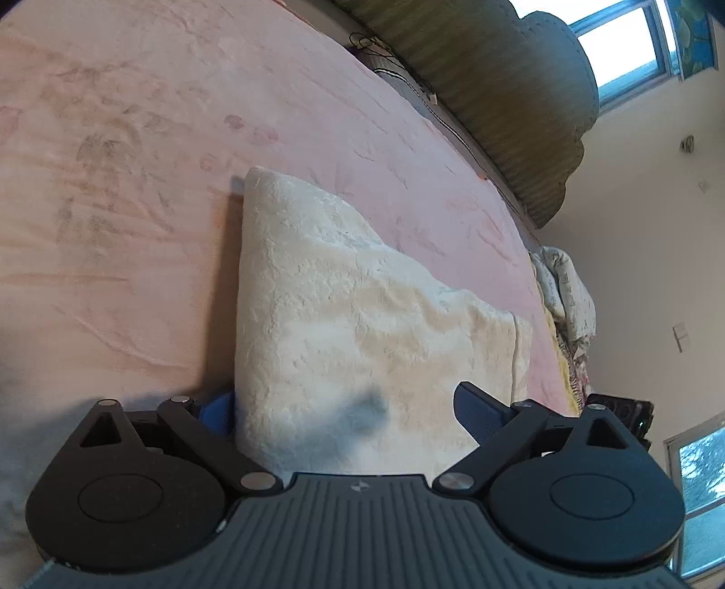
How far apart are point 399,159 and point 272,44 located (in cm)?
21.1

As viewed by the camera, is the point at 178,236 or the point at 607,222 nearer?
the point at 178,236

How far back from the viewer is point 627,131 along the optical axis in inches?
54.23

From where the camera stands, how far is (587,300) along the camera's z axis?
42.50 inches

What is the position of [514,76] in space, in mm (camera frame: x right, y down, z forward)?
(694, -1029, 1154)

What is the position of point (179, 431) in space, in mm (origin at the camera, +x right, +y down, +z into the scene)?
(-47, 33, 74)

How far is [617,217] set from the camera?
172.9 centimetres

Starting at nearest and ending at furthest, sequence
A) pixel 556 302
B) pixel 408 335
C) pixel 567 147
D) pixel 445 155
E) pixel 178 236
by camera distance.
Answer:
1. pixel 178 236
2. pixel 408 335
3. pixel 445 155
4. pixel 556 302
5. pixel 567 147

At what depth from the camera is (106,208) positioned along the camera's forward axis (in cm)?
10.7

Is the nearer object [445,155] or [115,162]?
[115,162]

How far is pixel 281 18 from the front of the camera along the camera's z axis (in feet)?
1.075

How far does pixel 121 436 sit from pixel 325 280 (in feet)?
0.362

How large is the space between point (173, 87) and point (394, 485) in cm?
23.3

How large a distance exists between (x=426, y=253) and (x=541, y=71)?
4.910 ft

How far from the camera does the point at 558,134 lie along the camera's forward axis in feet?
4.751

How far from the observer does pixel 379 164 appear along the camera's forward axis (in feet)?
1.106

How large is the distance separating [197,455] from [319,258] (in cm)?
10.9

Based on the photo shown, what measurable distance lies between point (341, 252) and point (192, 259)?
0.239 ft

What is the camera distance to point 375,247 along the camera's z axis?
193 millimetres

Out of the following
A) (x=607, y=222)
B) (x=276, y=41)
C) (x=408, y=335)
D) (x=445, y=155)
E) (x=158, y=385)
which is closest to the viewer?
(x=158, y=385)

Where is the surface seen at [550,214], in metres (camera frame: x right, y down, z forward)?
(1.332, -0.630, 2.054)

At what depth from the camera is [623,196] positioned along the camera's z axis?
5.535 feet

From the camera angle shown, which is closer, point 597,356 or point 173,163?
point 173,163
